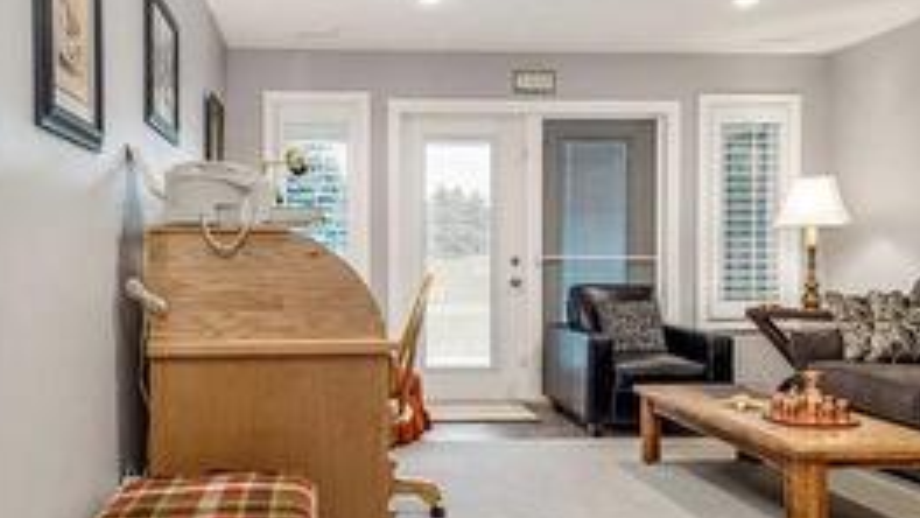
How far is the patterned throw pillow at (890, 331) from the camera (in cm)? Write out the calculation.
Opposite edges: (891, 290), (891, 364)
Physical size ≈ 36.7 cm
Size in pixels = 364 − 290 = 74 px
Focal length ≈ 1000 px
Distance = focal length × physical size ÷ size in pixels = 1000 × 36.7 ÷ 74 = 495.9 cm
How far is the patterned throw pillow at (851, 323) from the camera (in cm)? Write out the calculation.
Opposite edges: (844, 292), (862, 362)
Physical size ≈ 37.0 cm
Size in pixels = √((862 − 844)² + (362 − 292)²) = 72 px
Distance = focal length × physical size ÷ size in pixels = 1000 × 37.0 ÷ 72 = 513.9 cm
